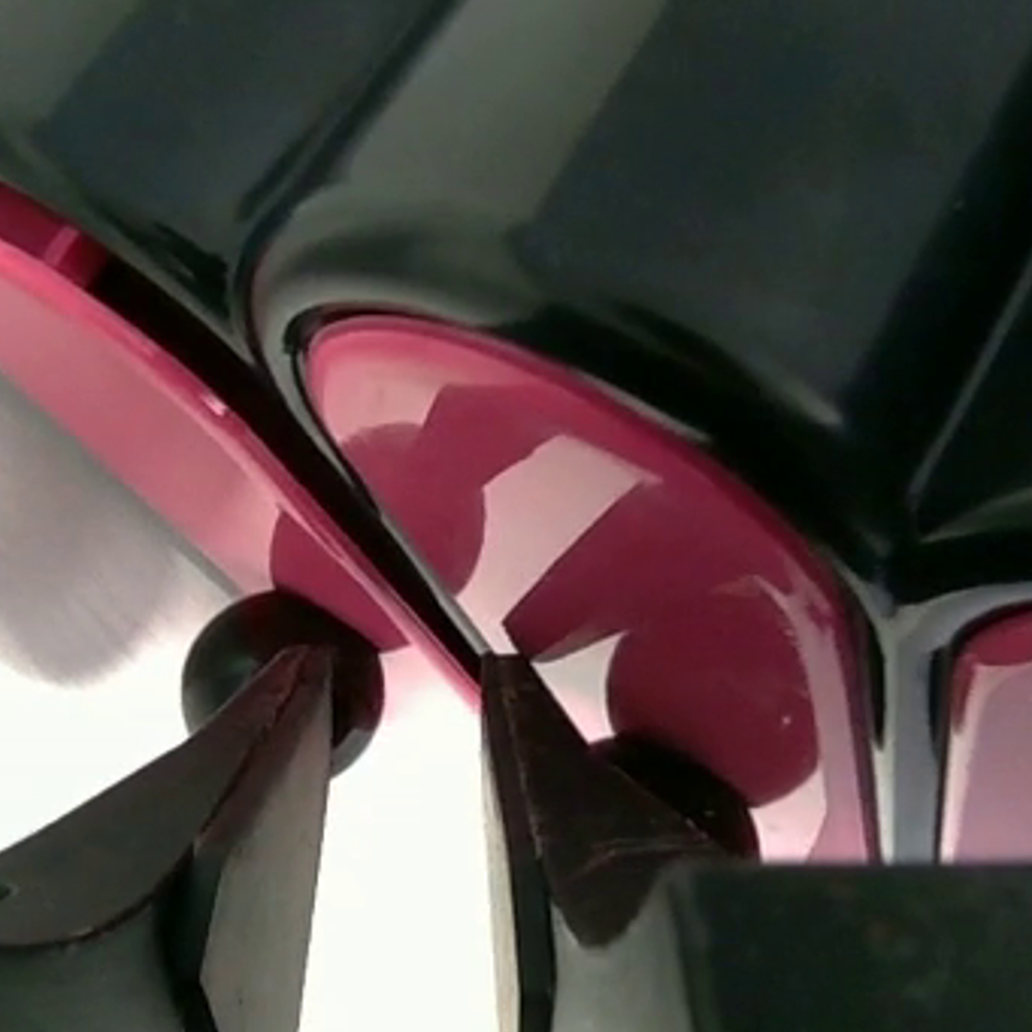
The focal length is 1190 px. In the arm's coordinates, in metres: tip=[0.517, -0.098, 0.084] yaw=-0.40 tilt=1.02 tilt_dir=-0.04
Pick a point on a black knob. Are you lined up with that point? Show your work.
Black knob: at (264, 624)
Going straight down, the gripper lands at: (404, 677)
Error right in the picture ≈ 0.005 m (measured in the arm's xy plane; from this camera angle, the point appears left of the landing spot)
Error up in the picture ≈ -0.007 m (measured in the arm's xy plane; from this camera angle, the point appears above the landing spot)
Picture right, in the arm's axes = (cos(yaw), sin(yaw)) = (cos(-0.40), sin(-0.40)) = (0.921, -0.389)
Picture up, in the arm's axes = (-sin(yaw), cos(yaw)) = (0.389, 0.921)
Move = error right × picture right + error up × picture up = 0.005 × (0.921, -0.389) + (-0.007) × (0.389, 0.921) = (0.002, -0.008) m
New position = tip + move = (0.517, -0.098) + (0.002, -0.008) = (0.519, -0.106) m
Distance to move = √(0.002² + (-0.008)²) = 0.008 m
Lined up (within 0.02 m)? 0.008 < 0.02, so yes
